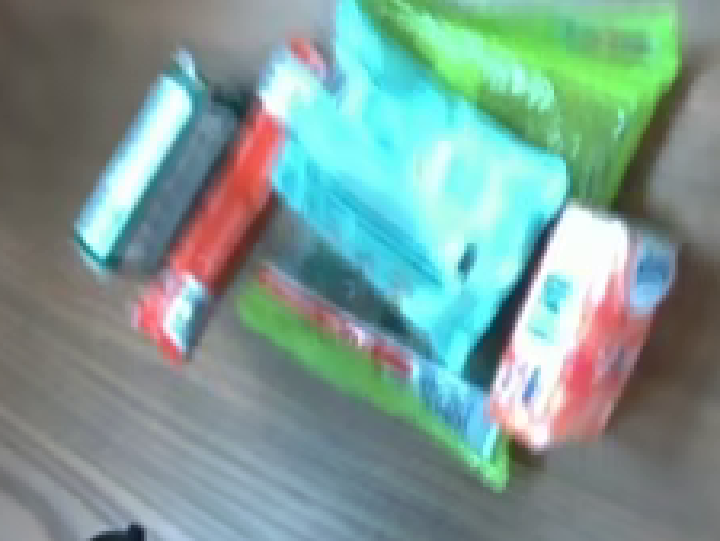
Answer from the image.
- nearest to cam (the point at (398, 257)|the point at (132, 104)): point at (398, 257)
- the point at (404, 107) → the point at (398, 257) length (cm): 5.3
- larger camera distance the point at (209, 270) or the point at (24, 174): point at (24, 174)
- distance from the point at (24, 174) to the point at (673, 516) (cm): 38.0
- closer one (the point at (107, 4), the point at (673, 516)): point at (673, 516)
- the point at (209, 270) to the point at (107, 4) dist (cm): 16.3
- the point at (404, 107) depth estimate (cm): 36.6
